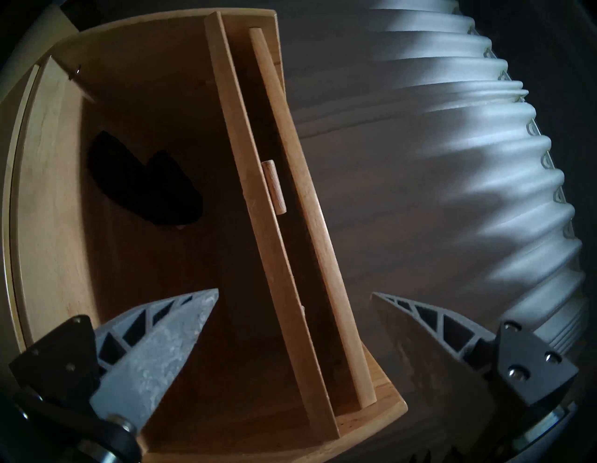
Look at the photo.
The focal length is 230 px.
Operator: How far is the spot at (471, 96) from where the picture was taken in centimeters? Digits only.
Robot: 113.2
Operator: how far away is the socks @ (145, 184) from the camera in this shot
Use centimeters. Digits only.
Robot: 25.2
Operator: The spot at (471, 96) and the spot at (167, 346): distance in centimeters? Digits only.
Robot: 172.9
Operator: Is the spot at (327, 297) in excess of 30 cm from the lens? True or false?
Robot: False.
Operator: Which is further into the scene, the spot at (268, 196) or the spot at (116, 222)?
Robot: spot at (116, 222)
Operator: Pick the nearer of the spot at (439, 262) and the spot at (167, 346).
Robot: spot at (167, 346)
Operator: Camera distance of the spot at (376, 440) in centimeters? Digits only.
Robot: 86.3
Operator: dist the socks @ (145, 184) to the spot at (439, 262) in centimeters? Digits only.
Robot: 118.9
